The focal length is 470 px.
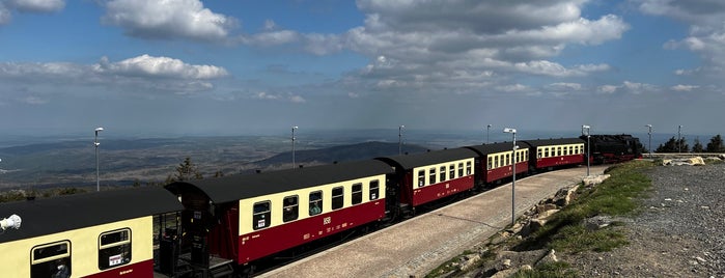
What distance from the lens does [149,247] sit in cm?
1359

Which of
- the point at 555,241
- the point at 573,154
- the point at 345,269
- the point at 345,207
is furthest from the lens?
the point at 573,154

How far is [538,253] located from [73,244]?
41.4ft

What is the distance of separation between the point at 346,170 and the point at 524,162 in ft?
97.7

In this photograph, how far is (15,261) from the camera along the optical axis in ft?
34.6

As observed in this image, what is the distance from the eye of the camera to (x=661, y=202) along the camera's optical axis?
20.2m

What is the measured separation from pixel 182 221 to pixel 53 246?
529 centimetres

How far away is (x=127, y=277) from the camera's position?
1302cm

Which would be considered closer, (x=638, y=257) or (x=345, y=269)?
(x=638, y=257)

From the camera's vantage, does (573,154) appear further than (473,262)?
Yes

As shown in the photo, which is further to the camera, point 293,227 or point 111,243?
point 293,227

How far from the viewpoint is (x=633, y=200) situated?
816 inches

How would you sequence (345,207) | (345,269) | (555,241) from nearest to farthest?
1. (555,241)
2. (345,269)
3. (345,207)

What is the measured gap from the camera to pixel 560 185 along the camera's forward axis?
134ft

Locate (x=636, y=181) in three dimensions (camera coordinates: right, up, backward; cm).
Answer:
(1633, -250, -2777)

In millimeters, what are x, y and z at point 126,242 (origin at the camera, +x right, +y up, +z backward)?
(-6589, -2876, -12977)

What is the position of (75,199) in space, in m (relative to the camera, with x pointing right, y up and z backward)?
(-7.85, -1.66, -12.73)

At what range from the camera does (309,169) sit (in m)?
20.7

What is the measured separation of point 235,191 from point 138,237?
3.57 m

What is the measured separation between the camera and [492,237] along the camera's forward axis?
74.2 feet

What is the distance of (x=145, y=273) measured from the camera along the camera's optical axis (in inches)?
533

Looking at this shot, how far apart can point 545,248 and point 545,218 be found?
25.0 ft

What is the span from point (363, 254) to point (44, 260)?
1202cm
